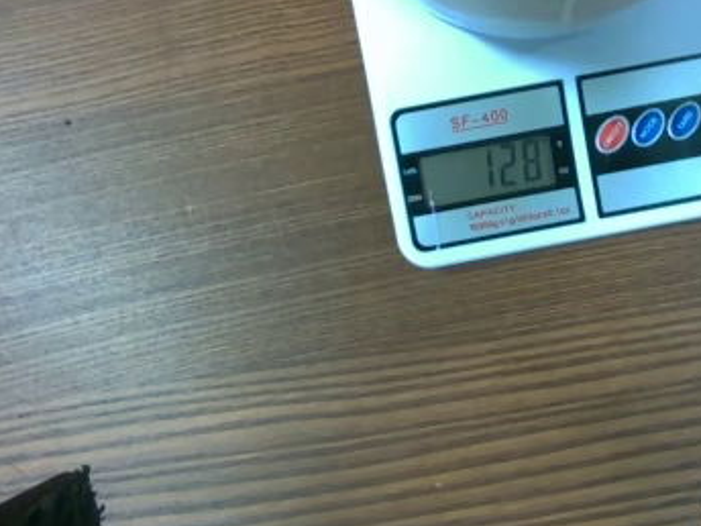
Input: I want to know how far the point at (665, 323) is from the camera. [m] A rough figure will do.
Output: approximately 0.26 meters
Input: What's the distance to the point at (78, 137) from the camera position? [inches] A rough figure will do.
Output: approximately 12 inches
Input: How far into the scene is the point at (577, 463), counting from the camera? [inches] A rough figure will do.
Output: approximately 10 inches
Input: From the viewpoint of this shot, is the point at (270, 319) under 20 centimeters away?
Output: no
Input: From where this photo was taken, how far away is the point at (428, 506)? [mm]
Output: approximately 267 millimeters
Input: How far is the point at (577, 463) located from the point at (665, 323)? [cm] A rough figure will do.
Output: approximately 7 centimeters
